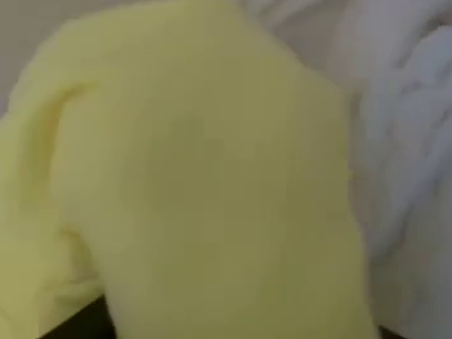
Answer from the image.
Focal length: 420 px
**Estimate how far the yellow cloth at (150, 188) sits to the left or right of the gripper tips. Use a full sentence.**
To line the gripper up with the yellow cloth at (150, 188), it needs to move 13 mm left.

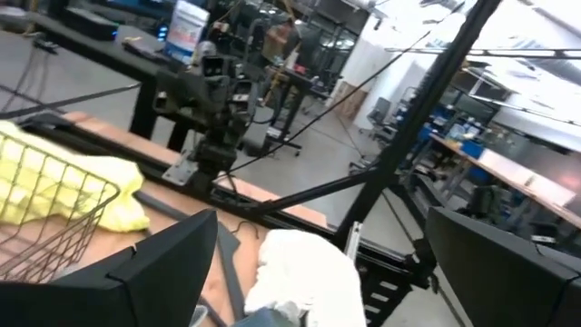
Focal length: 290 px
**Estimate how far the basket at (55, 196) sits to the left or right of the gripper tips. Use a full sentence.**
To line the gripper up with the basket at (55, 196), it needs to move 340 mm left.

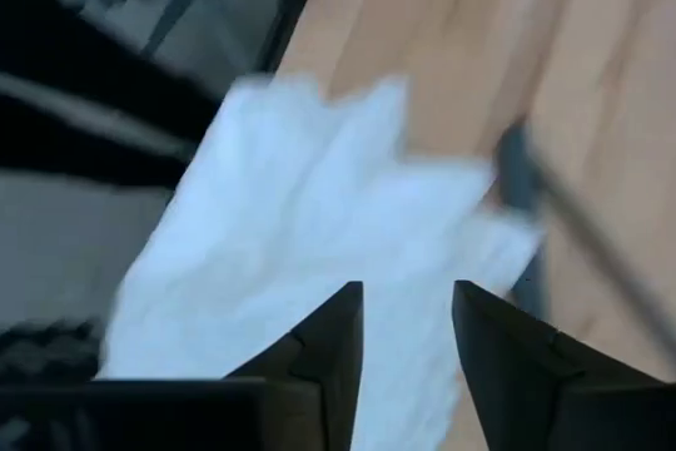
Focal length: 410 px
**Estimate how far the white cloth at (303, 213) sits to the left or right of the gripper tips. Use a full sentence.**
To line the gripper up with the white cloth at (303, 213), it needs to move 38 mm left.

